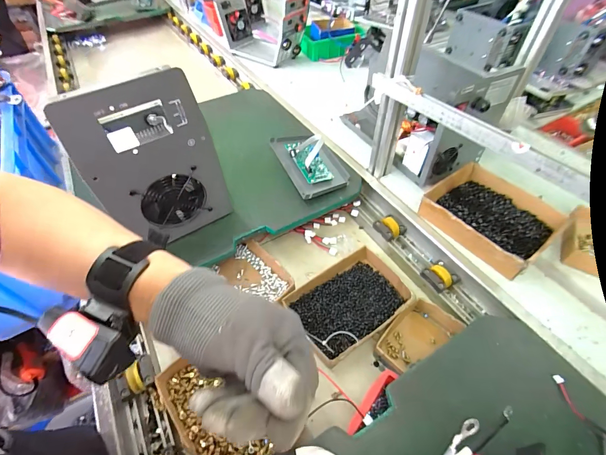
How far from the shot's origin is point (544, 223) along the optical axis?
63.4cm

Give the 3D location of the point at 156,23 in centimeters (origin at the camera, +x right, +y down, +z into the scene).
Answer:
(-78.9, -109.8, 167.6)

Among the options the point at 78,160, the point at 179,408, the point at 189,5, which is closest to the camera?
the point at 78,160

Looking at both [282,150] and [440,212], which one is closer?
[440,212]

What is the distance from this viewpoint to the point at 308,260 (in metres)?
0.72

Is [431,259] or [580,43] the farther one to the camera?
[580,43]

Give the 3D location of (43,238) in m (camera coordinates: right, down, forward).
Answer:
(-0.199, 0.008, 0.239)

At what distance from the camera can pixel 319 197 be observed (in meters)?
0.71

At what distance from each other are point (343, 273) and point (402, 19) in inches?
18.66

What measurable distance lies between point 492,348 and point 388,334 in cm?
16.5

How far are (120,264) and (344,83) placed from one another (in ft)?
3.65

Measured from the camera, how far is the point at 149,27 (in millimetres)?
1703

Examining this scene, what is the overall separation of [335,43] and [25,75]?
48.22 inches

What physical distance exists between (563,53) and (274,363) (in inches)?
56.64

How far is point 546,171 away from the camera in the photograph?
394 mm

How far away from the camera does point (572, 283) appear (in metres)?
0.57

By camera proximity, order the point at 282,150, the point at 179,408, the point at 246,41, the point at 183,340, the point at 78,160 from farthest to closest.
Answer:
the point at 246,41 → the point at 282,150 → the point at 179,408 → the point at 78,160 → the point at 183,340

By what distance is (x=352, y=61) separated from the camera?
1.18 meters

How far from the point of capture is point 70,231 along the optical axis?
0.24m

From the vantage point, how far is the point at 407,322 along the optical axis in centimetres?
59.5

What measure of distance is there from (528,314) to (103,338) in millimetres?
613

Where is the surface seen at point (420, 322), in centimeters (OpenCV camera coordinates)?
(22.7, 18.3, 60.0)

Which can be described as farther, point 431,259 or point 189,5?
point 189,5
